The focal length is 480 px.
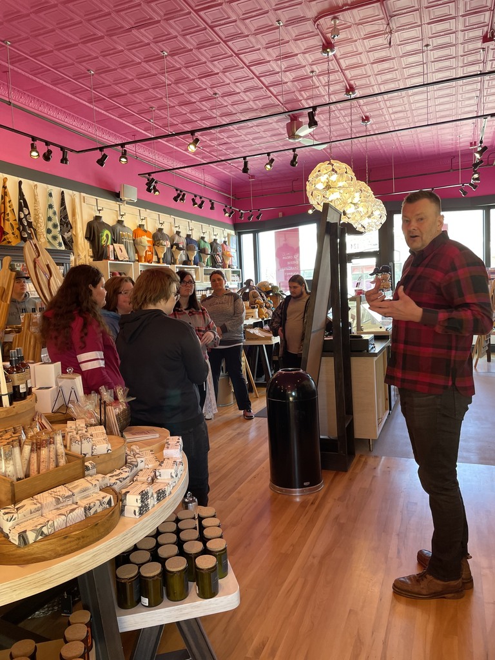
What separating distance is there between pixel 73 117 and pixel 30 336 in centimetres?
570

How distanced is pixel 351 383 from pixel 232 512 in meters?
1.58

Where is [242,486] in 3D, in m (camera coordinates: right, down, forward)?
(-0.04, 1.17, 3.54)

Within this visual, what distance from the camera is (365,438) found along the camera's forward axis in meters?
4.19

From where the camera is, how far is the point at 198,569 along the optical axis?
146cm

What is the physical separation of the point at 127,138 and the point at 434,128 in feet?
17.7

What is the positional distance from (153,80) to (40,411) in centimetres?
549

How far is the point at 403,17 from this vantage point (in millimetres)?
4898

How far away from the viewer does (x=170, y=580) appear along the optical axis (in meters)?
1.46

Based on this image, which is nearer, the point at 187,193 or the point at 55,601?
the point at 55,601

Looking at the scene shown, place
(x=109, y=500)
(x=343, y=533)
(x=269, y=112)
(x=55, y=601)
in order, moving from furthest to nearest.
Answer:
(x=269, y=112) > (x=343, y=533) > (x=55, y=601) > (x=109, y=500)

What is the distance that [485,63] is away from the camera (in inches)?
238

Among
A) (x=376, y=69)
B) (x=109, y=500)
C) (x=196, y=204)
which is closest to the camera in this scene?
(x=109, y=500)

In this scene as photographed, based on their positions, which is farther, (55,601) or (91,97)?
(91,97)

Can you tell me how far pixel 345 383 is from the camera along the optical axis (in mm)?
3973

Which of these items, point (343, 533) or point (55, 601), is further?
point (343, 533)

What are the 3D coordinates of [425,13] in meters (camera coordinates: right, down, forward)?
(1.81, -3.23, 4.84)

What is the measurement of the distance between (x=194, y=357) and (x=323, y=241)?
5.86ft

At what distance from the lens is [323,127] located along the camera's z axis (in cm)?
816

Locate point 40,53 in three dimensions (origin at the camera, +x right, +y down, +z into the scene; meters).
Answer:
(-2.25, -3.01, 5.17)

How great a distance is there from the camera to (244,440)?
467 centimetres

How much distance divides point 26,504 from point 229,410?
4.87m

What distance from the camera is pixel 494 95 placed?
7.05 metres
